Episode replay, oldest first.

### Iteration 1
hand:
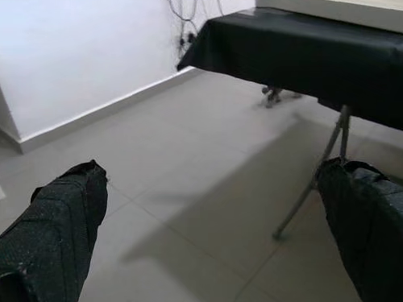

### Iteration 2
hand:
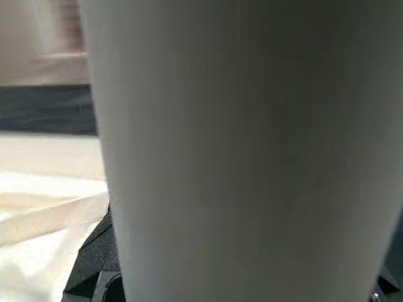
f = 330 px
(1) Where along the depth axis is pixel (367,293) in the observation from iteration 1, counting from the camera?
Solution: I'd say 8.1 cm.
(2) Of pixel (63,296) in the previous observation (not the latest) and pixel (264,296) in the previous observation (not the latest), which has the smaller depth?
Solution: Pixel (63,296) in the previous observation (not the latest), it seems.
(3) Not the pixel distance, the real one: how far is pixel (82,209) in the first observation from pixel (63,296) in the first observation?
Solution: Roughly 2.0 cm in a straight line.
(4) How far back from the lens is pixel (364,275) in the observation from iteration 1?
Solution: Looks like 8.2 cm.
